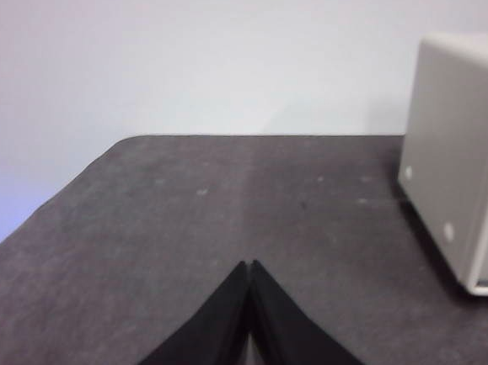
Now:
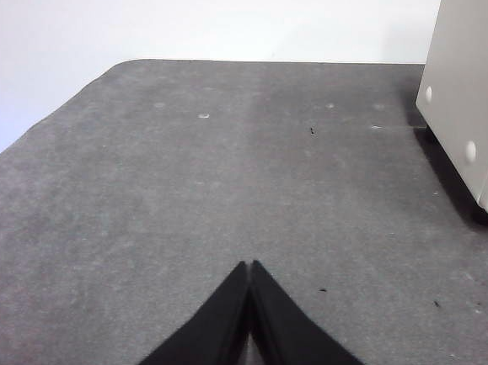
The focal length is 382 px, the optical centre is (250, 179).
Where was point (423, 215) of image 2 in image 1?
[411, 292]
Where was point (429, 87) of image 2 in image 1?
[409, 167]
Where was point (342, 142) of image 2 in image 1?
[332, 217]
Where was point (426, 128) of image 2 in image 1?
[409, 202]
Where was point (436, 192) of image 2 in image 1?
[421, 267]
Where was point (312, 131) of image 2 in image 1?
[304, 206]
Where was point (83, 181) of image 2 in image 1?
[88, 263]
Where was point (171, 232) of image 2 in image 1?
[172, 315]
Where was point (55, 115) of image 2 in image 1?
[61, 194]
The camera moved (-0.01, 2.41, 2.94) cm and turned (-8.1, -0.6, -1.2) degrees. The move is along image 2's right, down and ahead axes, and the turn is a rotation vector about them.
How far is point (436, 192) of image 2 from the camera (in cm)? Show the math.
In image 1: (421, 267)
Lens distortion: small
Corrected for the turn = (421, 267) rotated by (8.1, 0.6, 1.2) degrees = (421, 215)
Shift in y = 215 − 192 = 23 px
Pixels from centre = 215 − 179 = 36 px
Depth = (focal length × move down − pixels from centre × move ahead) ÷ shift = (382 × 2.41 − 36 × 2.94) ÷ 23 = (920.62 − 105.84) ÷ 23 = 814.78 ÷ 23 = 35.4 cm
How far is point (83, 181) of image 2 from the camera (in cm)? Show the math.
In image 1: (88, 263)
Lens distortion: small
Corrected for the turn = (88, 263) rotated by (8.1, 0.6, 1.2) degrees = (95, 204)
Shift in y = 204 − 181 = 23 px
Pixels from centre = 204 − 179 = 25 px
Depth = (focal length × move down − pixels from centre × move ahead) ÷ shift = (382 × 2.41 − 25 × 2.94) ÷ 23 = (920.62 − 73.5) ÷ 23 = 847.12 ÷ 23 = 36.8 cm
